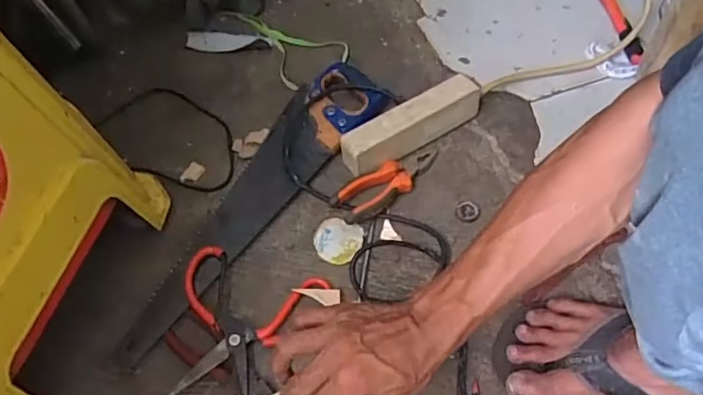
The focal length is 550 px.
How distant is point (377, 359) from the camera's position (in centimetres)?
42.1

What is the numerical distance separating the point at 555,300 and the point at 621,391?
11.0 centimetres

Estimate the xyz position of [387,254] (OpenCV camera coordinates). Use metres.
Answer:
(0.044, 0.068, 0.664)

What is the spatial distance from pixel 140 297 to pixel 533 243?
18.53 inches

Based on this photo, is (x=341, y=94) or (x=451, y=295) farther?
(x=341, y=94)

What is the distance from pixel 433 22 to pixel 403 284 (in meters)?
0.447

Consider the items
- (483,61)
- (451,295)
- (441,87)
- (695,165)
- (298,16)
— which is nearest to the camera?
(695,165)

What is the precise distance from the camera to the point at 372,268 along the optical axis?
0.656 metres

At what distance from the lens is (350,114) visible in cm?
75.9

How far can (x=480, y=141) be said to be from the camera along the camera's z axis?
750 mm

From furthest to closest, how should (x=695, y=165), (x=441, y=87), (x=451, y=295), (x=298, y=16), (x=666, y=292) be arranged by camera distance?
1. (x=298, y=16)
2. (x=441, y=87)
3. (x=451, y=295)
4. (x=666, y=292)
5. (x=695, y=165)

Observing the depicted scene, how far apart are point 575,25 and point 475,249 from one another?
56.7 cm

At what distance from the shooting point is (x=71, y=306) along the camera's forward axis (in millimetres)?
651

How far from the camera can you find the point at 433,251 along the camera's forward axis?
0.652 meters

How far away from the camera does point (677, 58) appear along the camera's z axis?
0.364 metres

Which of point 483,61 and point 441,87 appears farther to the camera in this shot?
point 483,61

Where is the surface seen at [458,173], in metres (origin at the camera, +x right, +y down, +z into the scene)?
(0.141, -0.032, 0.724)

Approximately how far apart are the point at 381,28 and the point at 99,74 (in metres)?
0.438

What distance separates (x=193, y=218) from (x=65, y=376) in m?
0.224

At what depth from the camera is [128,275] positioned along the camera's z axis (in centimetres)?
67.7

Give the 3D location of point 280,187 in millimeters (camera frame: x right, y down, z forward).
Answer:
(-90, -13, 706)

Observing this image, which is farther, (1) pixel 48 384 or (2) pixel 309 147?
(2) pixel 309 147

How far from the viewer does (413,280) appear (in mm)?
644
